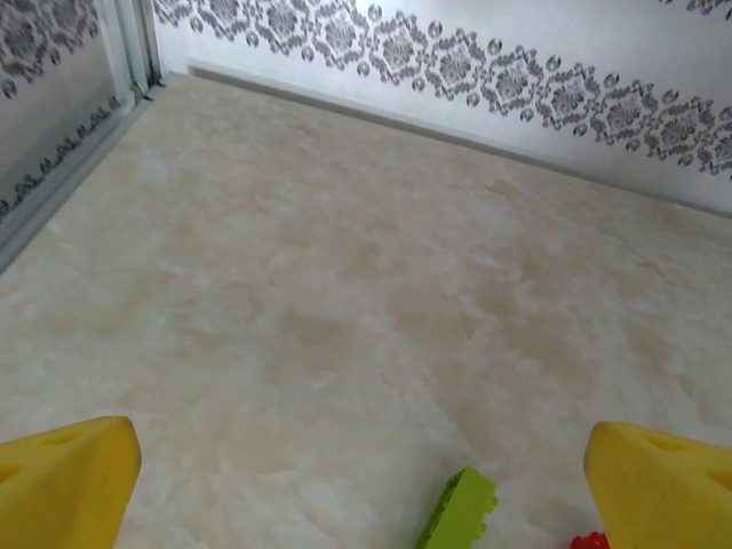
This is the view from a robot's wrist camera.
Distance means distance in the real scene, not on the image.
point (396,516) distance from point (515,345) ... 6.1 inches
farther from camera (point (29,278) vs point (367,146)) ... Point (367,146)
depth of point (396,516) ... 10.1 inches
